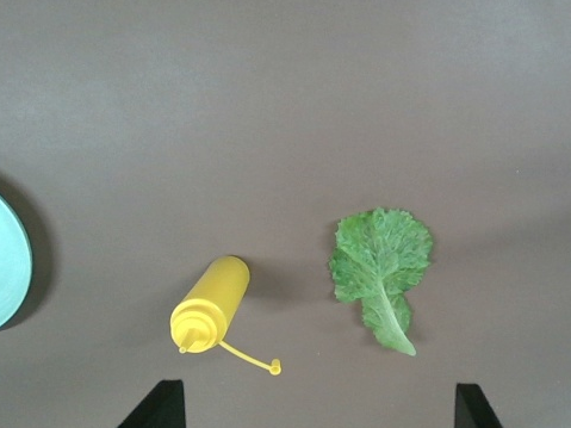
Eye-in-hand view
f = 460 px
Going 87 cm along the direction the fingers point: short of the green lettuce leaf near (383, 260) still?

no

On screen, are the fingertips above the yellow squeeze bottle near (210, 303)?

no

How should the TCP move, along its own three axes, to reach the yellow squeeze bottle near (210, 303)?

10.9 cm left, 3.2 cm down and 22.6 cm forward

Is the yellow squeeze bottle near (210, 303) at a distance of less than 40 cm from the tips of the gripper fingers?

yes

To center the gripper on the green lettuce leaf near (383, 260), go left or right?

right

